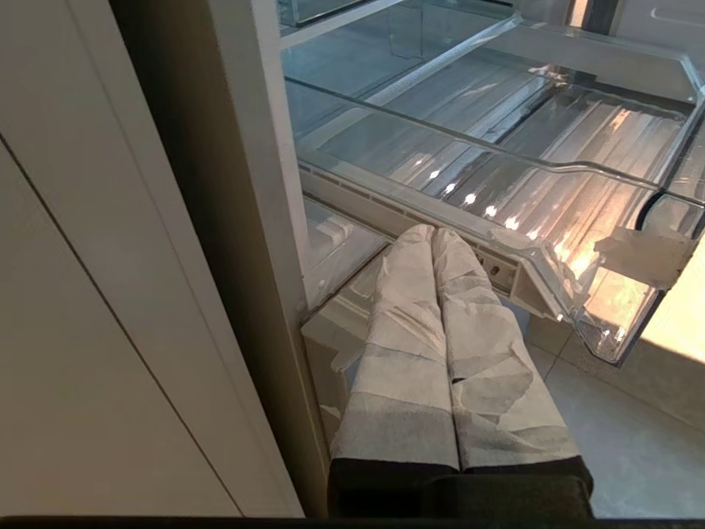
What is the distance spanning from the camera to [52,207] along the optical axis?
0.811 ft

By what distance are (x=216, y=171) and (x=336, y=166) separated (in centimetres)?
10.8

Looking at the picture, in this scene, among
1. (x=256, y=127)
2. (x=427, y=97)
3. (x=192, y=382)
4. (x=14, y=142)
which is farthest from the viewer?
(x=427, y=97)

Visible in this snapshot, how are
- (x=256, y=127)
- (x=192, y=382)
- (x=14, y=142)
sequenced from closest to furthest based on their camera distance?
(x=14, y=142) → (x=256, y=127) → (x=192, y=382)

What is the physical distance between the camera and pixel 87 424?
325 mm

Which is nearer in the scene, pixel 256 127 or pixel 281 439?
pixel 256 127

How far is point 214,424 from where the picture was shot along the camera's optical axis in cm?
44.1

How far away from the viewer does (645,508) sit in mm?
1020

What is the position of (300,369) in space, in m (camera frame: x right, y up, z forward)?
(-0.049, -0.098, 0.460)

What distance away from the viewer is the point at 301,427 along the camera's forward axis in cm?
55.4

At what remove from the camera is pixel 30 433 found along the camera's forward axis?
0.295 metres

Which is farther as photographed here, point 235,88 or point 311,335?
point 311,335

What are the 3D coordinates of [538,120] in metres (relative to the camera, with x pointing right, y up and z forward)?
(0.242, 0.188, 0.616)

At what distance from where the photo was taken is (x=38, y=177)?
0.236 metres

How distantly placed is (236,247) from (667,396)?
1.303 m

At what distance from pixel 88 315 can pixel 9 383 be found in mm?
50

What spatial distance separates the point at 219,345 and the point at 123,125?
200mm

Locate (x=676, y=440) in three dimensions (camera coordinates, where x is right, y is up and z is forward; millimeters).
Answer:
(801, -436, 1134)

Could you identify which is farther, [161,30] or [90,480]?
[90,480]

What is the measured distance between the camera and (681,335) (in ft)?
4.463

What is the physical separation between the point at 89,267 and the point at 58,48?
11.4cm

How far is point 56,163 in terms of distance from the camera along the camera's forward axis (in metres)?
0.238
